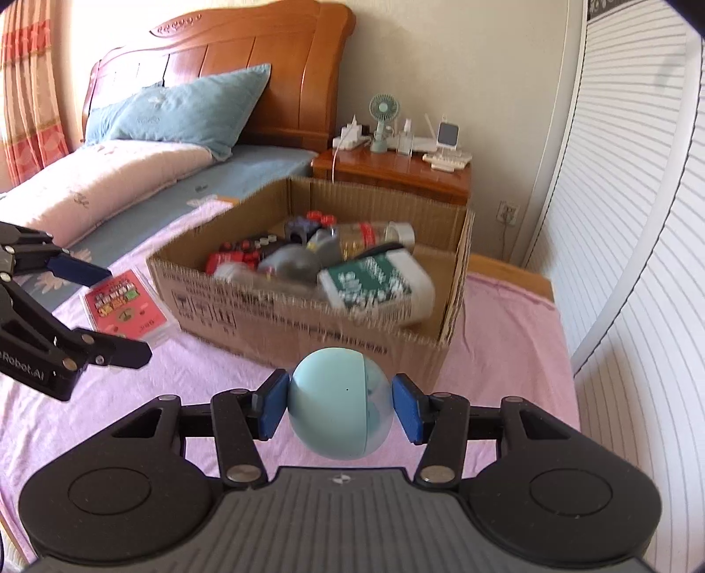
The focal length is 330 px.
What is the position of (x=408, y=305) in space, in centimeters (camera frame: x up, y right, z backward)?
(-0.2, 5.1, -25.5)

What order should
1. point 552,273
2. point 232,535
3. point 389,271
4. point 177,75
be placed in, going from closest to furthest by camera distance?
point 232,535
point 389,271
point 552,273
point 177,75

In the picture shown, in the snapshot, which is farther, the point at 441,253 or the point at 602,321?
the point at 602,321

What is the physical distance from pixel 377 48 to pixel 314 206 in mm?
971

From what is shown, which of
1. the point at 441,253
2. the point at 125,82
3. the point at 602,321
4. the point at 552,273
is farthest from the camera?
the point at 125,82

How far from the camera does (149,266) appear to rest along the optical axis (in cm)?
24.4

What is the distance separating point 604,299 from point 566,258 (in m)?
0.30

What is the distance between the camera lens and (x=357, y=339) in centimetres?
20.3

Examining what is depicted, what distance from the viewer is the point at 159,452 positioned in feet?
0.19

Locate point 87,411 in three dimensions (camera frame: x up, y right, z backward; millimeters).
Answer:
(-93, -218, -205)

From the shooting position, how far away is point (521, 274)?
1.305 feet

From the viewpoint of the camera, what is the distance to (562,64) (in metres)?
0.72

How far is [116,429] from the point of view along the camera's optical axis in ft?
0.21

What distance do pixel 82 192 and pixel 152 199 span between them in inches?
8.24

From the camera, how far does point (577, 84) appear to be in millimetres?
710

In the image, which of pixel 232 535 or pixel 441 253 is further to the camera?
pixel 441 253

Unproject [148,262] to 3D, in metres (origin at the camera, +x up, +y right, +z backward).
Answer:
(0.034, -0.166, -0.243)

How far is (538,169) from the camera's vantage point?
101.6 centimetres

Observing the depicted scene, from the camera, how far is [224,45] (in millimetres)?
968

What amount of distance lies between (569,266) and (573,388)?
667 mm

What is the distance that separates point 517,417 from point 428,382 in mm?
127

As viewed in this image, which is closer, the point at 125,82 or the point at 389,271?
the point at 389,271

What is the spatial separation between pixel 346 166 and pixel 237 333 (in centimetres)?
77.7
